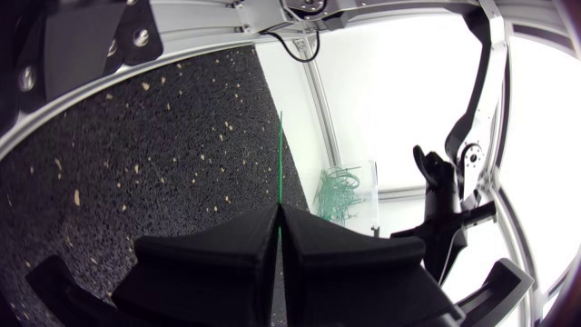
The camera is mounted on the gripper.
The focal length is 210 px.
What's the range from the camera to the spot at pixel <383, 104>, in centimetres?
66.7 cm or so.
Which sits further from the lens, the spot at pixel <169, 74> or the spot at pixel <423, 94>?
My answer is the spot at pixel <423, 94>.
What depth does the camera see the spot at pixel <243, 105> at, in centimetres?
Depth: 28.0 cm.
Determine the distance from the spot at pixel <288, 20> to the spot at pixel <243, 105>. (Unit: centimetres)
I get 14.2 cm.
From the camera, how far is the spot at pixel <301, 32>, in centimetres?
54.0 cm.
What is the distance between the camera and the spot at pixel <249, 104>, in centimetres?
The spot at pixel <249, 104> sits about 29.2 cm away.
